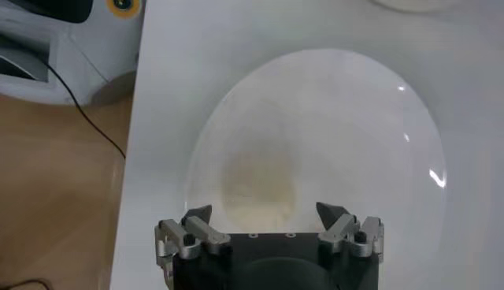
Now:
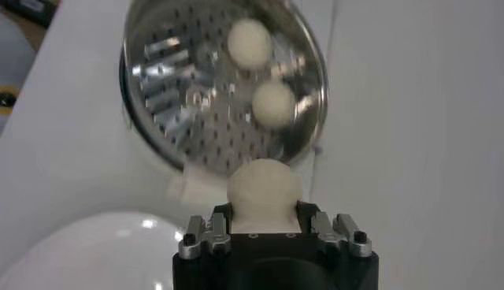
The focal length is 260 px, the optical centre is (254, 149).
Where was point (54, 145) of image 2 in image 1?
out of view
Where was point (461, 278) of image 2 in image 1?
out of view
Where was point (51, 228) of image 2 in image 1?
[236, 81]
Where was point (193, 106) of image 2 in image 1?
out of view
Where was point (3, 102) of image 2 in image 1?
[121, 3]
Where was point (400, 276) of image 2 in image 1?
out of view
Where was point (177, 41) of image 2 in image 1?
out of view
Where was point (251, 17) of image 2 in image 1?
out of view
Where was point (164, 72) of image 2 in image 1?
out of view
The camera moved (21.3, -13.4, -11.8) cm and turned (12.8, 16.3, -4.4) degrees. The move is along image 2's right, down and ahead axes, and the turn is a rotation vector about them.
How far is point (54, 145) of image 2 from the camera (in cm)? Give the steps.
In image 1: out of view, so can't triangulate
Estimated depth ≈ 40.6 cm
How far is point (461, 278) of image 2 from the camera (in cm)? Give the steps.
In image 1: out of view, so can't triangulate
Estimated depth ≈ 35.6 cm
